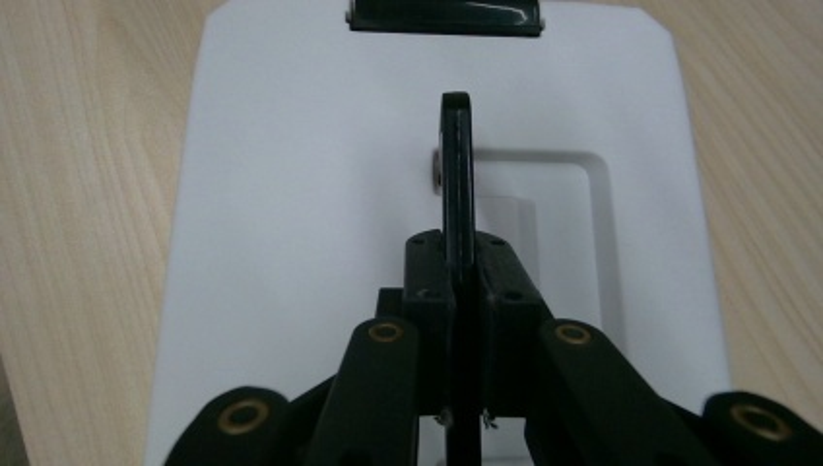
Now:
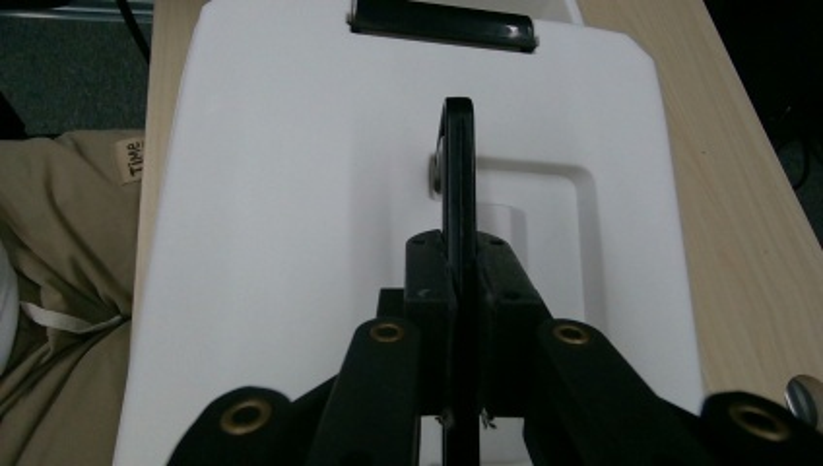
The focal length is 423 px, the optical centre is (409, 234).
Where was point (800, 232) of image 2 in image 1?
out of view
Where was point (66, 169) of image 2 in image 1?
out of view
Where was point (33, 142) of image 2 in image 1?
out of view
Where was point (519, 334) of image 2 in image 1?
on the gripper
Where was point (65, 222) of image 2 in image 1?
out of view
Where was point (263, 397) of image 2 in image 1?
on the gripper
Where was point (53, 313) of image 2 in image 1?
out of view
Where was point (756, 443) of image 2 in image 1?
on the gripper
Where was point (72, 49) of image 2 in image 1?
out of view
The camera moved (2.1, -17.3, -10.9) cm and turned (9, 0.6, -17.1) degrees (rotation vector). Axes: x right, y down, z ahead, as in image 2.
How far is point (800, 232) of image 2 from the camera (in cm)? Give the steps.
Match in image 1: out of view, so can't triangulate
Estimated depth ≈ 40.0 cm
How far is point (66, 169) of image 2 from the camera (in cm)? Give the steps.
Match in image 1: out of view, so can't triangulate
Estimated depth ≈ 38.8 cm
